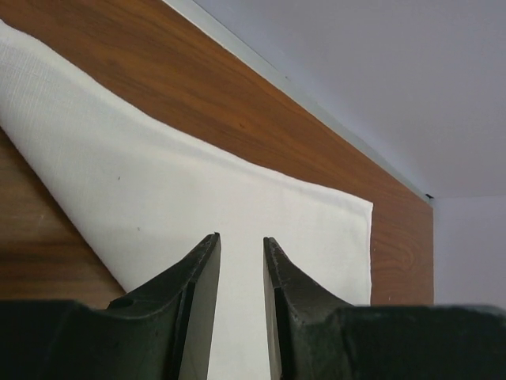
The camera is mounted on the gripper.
In this image, is the napkin @ (x=238, y=191) less than 20 cm from the tips of the fingers? Answer yes or no.
yes

